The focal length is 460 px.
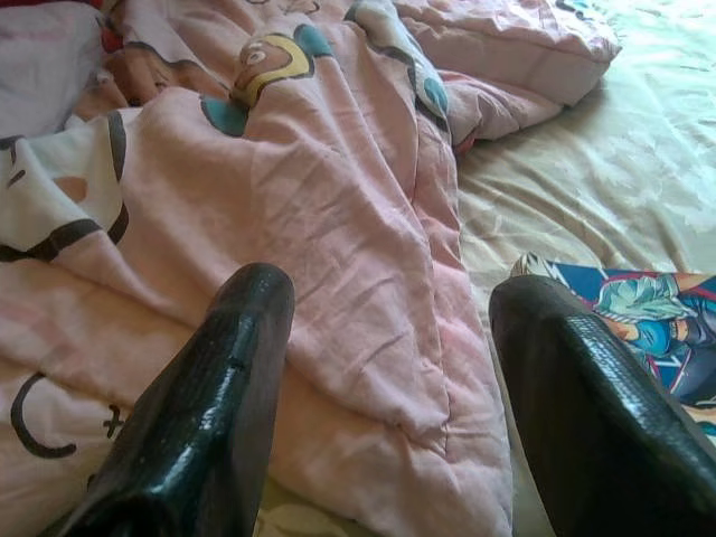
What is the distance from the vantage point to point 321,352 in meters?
0.218

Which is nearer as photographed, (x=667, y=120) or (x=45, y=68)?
(x=45, y=68)

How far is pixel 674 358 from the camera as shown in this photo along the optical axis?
0.941ft

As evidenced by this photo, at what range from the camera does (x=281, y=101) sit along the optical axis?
0.868 ft

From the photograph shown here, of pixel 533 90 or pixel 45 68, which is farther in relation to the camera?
pixel 533 90

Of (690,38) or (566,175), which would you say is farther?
(690,38)

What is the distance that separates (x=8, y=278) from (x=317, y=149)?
17.0cm

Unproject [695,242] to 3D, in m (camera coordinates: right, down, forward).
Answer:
(0.277, -0.024, 0.377)

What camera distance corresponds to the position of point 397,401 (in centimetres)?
22.2

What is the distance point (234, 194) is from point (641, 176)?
1.268 feet

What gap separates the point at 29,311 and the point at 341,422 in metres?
0.163

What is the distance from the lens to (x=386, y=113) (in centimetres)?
31.6

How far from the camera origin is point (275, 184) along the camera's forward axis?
241 mm

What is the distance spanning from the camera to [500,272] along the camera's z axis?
331 millimetres

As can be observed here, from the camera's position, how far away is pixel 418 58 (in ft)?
1.127

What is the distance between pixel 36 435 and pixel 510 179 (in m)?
0.375

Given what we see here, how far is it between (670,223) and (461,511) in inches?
12.68

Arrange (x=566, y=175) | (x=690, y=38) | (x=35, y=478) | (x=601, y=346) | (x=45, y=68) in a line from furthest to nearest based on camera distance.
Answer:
(x=690, y=38), (x=566, y=175), (x=45, y=68), (x=35, y=478), (x=601, y=346)

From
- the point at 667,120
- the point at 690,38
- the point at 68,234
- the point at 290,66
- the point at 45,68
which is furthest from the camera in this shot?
the point at 690,38

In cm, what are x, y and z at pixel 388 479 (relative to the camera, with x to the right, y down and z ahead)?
(1.2, 10.0, 21.5)

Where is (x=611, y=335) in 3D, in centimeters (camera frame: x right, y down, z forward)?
(3.8, 1.0, 6.9)

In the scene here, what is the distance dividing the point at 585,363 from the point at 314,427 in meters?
0.175

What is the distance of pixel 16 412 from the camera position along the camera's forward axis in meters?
0.198
